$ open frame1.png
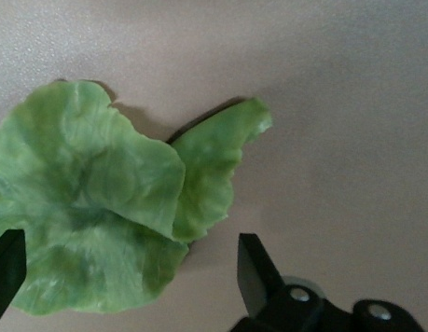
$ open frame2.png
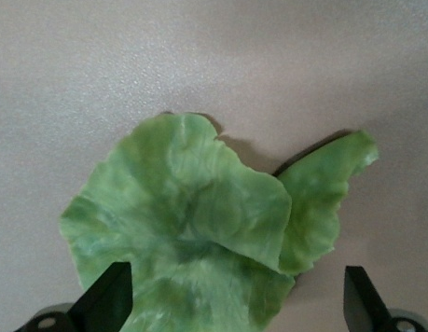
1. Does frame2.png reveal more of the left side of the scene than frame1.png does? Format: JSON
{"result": "yes"}
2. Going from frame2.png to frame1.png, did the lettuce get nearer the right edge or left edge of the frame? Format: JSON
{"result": "left edge"}
